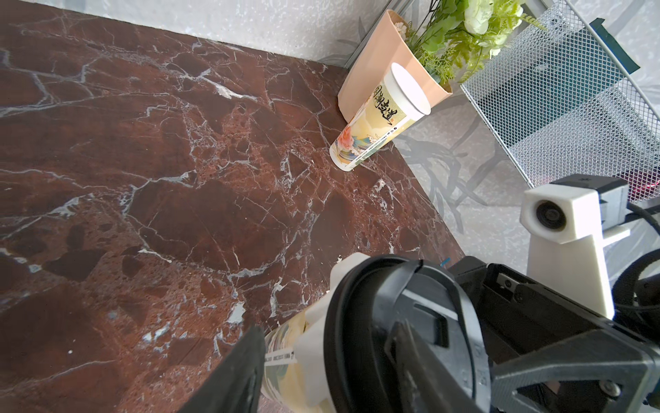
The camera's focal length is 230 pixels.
> If a sonar at the camera pinged, whose echo would come back first, the black lid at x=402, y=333 or the cup?
the black lid
> With +z pointing forward from the camera, does the cup have the greater z coordinate compared with the black lid?
yes
